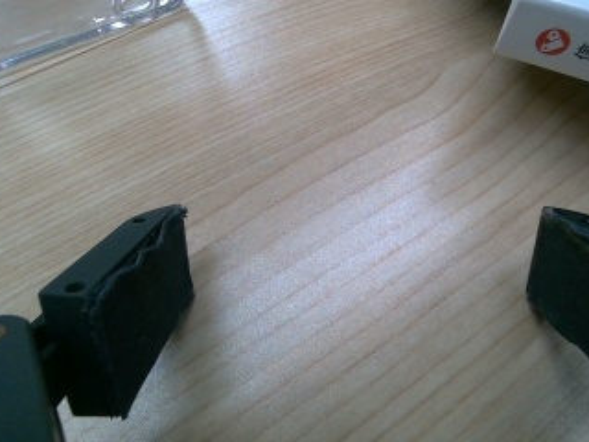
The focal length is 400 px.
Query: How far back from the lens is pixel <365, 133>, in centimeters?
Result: Approximately 12.0 cm.
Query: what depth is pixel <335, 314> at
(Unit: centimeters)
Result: The depth is 9.7 cm.
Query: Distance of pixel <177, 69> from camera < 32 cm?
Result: yes
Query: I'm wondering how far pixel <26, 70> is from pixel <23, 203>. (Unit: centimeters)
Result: I get 5.3 cm.
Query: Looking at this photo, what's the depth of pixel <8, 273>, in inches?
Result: Looks like 4.2 in.
